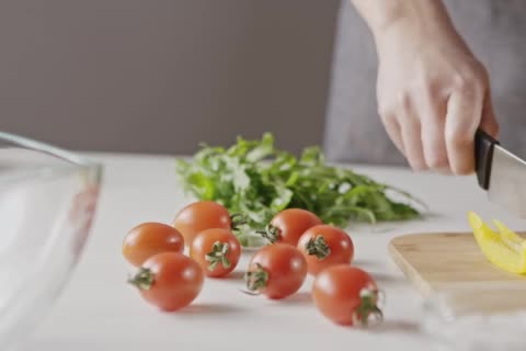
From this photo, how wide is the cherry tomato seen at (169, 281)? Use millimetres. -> 31
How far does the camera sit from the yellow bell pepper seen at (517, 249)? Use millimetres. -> 911
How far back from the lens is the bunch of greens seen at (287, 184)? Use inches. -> 41.2
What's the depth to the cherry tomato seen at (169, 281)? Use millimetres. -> 800
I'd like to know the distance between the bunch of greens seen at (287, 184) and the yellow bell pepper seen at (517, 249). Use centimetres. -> 20.0
